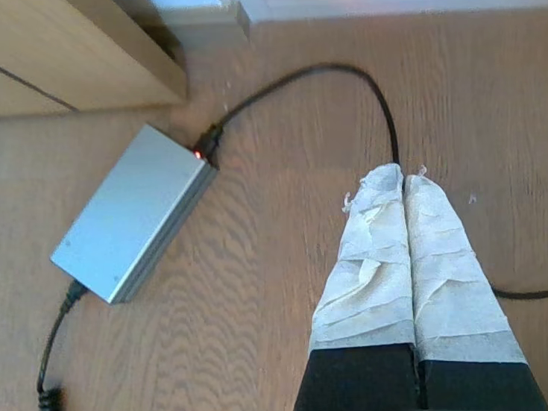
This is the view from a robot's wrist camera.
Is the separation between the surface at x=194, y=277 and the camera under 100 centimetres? Yep.
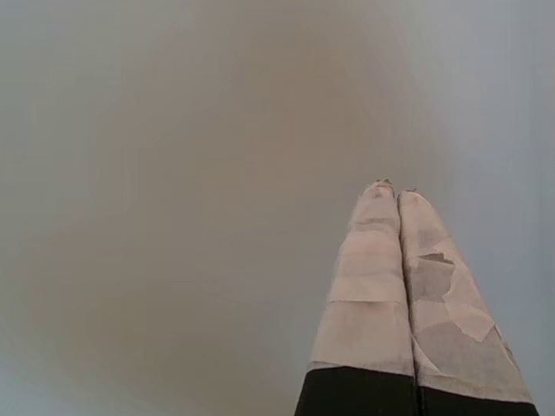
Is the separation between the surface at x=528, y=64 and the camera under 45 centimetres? Yep.
